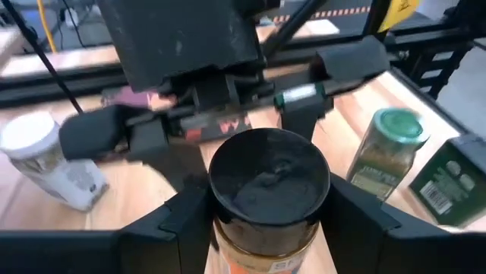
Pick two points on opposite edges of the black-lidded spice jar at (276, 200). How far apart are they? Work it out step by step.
True size: about 3.7 cm
Edges: (215, 201), (323, 200)
Size in the image = sqrt((323 - 215)^2 + (201 - 200)^2) = 108 px
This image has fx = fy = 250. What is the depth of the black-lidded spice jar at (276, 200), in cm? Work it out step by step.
Depth = focal length * true size / size in the image = 250 * 3.7 / 108 = 8.6 cm
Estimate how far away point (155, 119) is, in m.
0.14
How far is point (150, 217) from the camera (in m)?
0.06
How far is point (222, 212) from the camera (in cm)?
8.7
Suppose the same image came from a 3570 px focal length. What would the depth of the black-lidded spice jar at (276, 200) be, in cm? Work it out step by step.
Depth = focal length * true size / size in the image = 3570 * 3.7 / 108 = 122.3 cm
